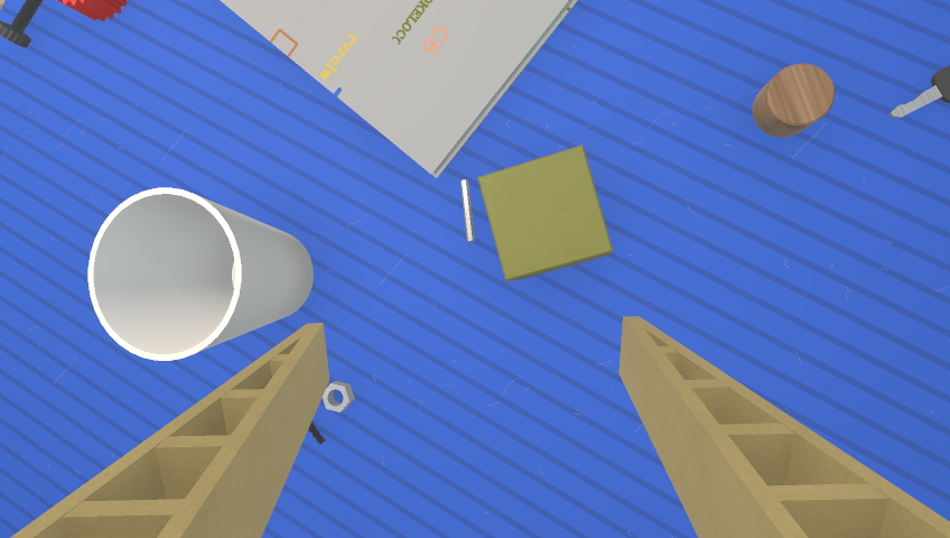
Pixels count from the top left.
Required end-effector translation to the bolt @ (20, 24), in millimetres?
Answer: 306 to the left, 106 up and 284 forward
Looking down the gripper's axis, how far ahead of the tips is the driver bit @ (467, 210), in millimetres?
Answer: 192
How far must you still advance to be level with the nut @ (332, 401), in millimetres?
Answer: 169
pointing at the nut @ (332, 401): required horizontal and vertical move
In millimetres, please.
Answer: 86 to the left and 119 down
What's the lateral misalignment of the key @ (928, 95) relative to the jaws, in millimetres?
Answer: 238 to the right
